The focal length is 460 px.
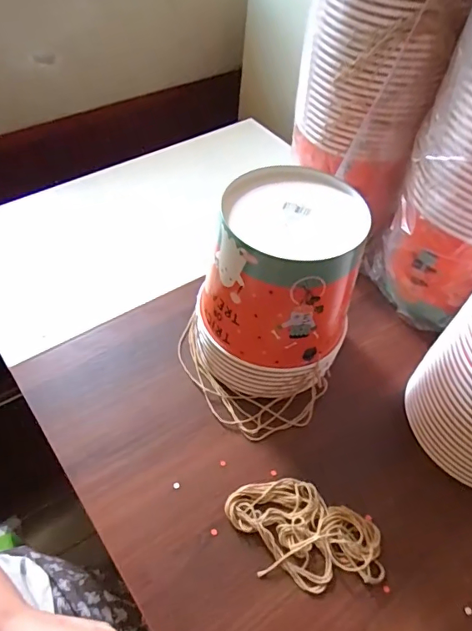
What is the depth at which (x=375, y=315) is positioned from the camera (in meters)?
0.601

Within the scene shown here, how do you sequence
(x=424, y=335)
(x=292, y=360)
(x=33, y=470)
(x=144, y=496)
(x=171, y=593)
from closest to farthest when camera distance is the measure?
(x=171, y=593) < (x=144, y=496) < (x=292, y=360) < (x=424, y=335) < (x=33, y=470)

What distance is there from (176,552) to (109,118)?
924 mm

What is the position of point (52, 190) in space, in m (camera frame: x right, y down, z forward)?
(-0.286, -0.192, 0.722)

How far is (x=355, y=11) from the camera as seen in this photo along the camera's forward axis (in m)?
0.497

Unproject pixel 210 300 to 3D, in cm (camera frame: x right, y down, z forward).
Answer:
(-2.7, -1.3, 47.1)

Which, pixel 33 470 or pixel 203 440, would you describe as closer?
pixel 203 440

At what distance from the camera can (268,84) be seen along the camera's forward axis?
118.7cm

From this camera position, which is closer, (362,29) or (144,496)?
(144,496)

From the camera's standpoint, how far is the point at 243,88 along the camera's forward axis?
45.96 inches

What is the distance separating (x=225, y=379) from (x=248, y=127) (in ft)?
1.839

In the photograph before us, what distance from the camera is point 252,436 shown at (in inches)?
18.60

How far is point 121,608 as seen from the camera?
0.433 meters

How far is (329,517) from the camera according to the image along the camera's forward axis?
416 mm

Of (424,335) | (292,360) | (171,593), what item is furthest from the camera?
(424,335)

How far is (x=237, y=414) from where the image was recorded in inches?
19.23

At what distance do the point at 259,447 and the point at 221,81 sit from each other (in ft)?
3.056

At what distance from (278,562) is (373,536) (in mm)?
90

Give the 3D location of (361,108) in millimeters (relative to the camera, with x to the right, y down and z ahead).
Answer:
(135, -225, 545)

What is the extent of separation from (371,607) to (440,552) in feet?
0.288

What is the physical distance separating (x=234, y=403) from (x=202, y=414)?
0.124 feet

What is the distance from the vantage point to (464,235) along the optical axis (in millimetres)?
489

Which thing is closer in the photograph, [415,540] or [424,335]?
[415,540]
